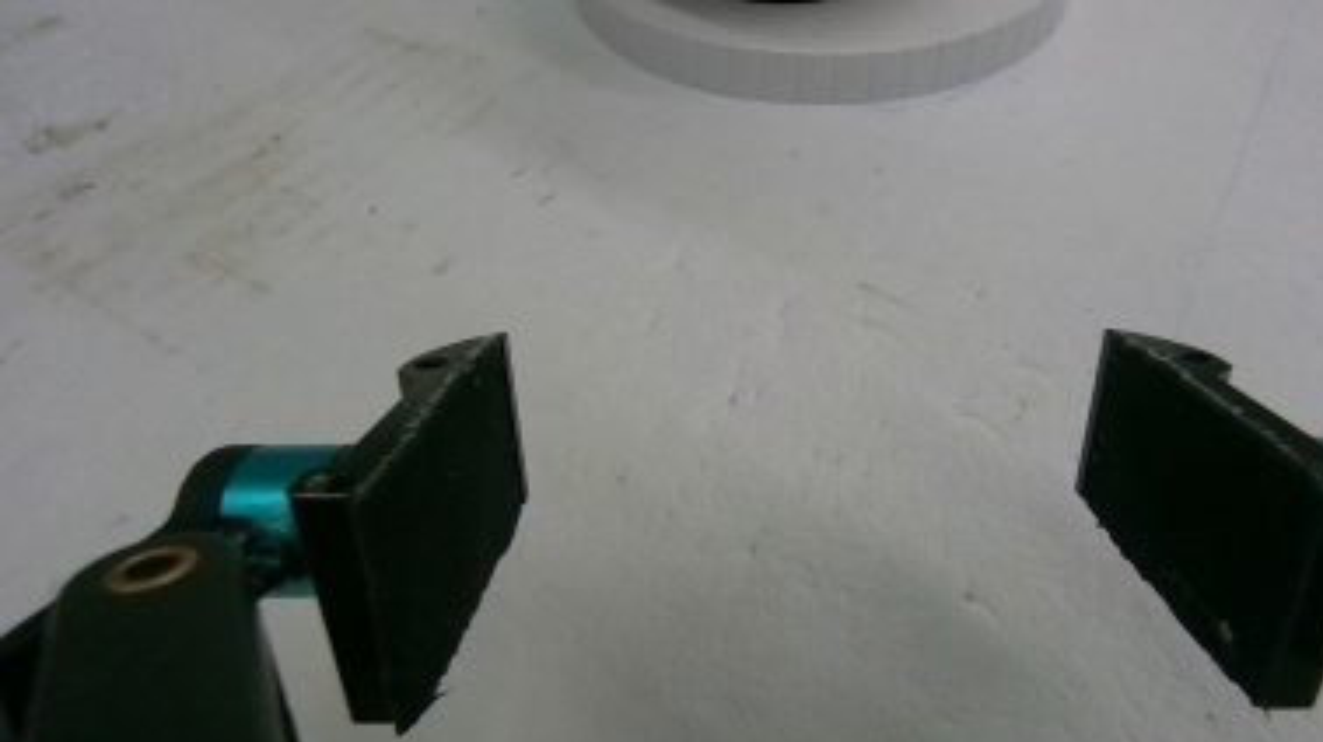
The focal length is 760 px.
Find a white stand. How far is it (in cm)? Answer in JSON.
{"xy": [831, 50], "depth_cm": 20.5}
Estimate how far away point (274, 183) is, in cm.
19.8
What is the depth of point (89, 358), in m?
0.163
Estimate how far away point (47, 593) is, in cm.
12.9
